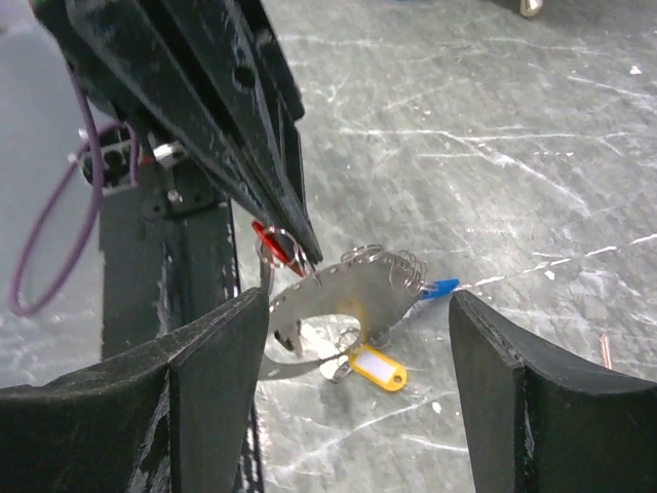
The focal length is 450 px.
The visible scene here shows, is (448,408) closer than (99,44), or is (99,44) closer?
(99,44)

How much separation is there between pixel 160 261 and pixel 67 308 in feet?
0.29

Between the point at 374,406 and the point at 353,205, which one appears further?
the point at 353,205

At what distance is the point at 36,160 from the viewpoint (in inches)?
19.89

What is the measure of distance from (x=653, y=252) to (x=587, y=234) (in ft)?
0.17

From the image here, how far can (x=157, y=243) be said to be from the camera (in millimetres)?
426

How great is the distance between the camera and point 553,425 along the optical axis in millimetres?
61

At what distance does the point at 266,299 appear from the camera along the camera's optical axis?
154mm

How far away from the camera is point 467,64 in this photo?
18.56 inches

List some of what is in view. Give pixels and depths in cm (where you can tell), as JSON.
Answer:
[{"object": "blue tag", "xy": [439, 289], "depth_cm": 35.5}, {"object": "yellow tag", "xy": [376, 367], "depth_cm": 33.7}, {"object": "keyring", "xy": [353, 293]}]

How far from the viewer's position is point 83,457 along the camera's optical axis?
6.1 cm

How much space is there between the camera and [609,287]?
1.100 ft

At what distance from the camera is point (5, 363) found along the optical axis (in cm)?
39.9

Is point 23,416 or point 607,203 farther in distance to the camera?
point 607,203

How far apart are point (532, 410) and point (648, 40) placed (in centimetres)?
54.8

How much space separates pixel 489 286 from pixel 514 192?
0.316 ft

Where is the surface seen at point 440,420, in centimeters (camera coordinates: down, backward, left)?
(12.6, -31.6, -8.2)

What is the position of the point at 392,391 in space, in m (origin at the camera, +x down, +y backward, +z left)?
(0.109, -0.331, -0.049)
